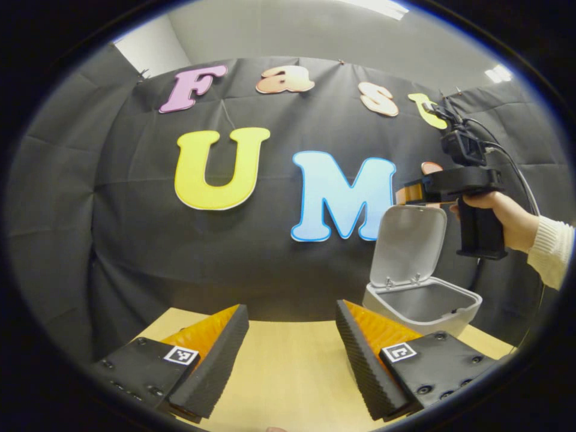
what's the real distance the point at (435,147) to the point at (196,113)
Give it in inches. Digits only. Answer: 45.6
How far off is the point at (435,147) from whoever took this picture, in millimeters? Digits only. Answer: 732
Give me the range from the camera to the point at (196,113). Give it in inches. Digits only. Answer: 24.9
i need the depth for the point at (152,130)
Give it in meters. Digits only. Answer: 0.603
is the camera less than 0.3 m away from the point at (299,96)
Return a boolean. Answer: false
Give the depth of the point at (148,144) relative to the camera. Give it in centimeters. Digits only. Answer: 59.8
